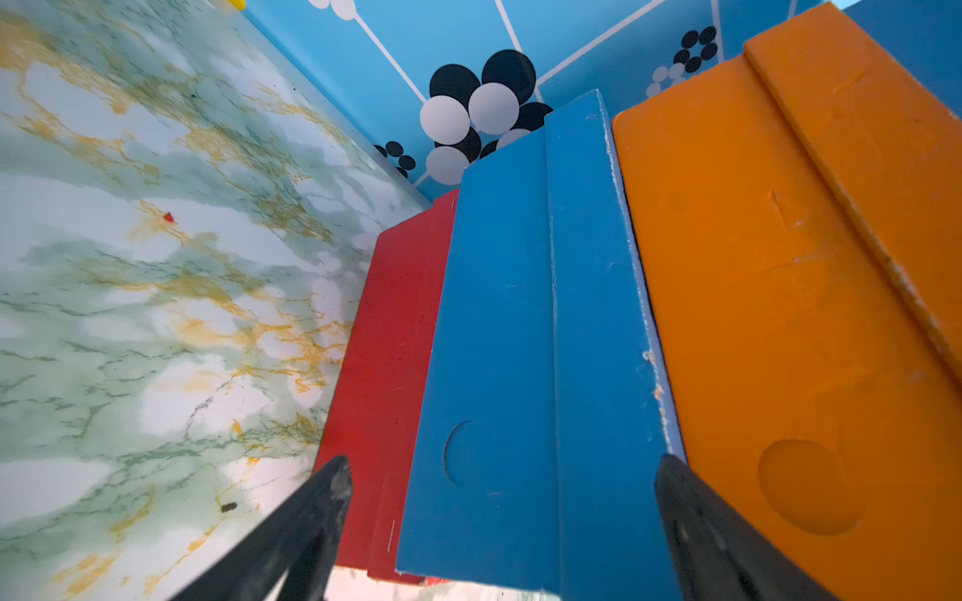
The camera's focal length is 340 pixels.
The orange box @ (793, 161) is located 18 cm from the end effector's fingertips.
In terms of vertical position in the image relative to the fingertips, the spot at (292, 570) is further down.
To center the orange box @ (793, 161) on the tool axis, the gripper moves 13 cm right and 6 cm up.
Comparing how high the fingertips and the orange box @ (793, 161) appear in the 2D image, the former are lower.
